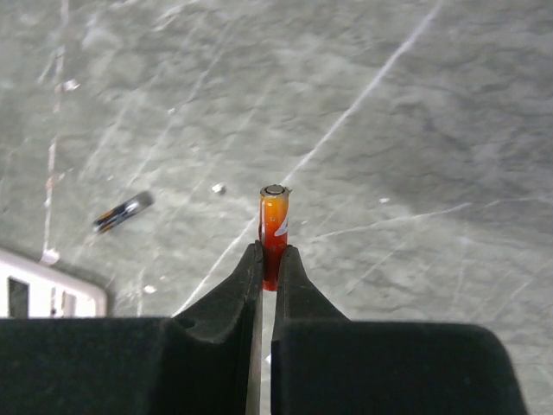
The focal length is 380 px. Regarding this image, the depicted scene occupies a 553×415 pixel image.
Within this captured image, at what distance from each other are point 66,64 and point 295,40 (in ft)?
0.464

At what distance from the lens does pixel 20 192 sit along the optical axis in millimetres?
266

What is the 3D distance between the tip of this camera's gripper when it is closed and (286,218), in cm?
1.9

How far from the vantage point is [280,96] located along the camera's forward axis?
208mm

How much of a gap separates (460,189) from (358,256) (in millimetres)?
69

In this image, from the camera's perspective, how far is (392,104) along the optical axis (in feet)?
0.643

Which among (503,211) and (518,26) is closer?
(518,26)

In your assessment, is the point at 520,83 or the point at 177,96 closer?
the point at 520,83

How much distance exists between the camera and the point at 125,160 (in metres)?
0.241

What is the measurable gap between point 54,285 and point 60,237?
0.034 metres

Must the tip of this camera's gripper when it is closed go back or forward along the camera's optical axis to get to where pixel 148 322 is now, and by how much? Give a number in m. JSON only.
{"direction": "back", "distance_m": 0.116}

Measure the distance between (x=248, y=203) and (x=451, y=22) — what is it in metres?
0.145

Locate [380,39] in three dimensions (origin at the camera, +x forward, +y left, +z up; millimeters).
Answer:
(188, -53, 86)

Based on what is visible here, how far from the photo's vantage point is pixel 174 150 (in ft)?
0.758

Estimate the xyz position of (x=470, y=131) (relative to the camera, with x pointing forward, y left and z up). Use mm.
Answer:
(191, -101, 40)

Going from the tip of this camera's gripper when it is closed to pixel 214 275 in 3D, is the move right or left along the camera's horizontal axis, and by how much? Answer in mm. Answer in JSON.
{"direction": "left", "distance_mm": 40}

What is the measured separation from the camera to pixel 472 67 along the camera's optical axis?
0.599 ft

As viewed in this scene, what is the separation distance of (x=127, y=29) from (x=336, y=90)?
125mm

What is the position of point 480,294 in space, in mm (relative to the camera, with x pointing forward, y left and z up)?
(216, -121, -51)

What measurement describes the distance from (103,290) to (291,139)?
178 millimetres

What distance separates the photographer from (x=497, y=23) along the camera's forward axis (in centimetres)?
17.5

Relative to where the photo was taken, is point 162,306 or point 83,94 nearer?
point 83,94

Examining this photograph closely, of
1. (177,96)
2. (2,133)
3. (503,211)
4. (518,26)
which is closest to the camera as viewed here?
(518,26)

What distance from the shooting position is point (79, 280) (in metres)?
0.275

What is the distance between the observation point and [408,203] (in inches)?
8.25

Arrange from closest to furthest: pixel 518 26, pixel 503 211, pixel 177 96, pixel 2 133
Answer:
pixel 518 26 < pixel 503 211 < pixel 177 96 < pixel 2 133

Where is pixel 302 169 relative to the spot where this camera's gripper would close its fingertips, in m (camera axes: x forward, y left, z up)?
(0.068, -0.016, 0.040)
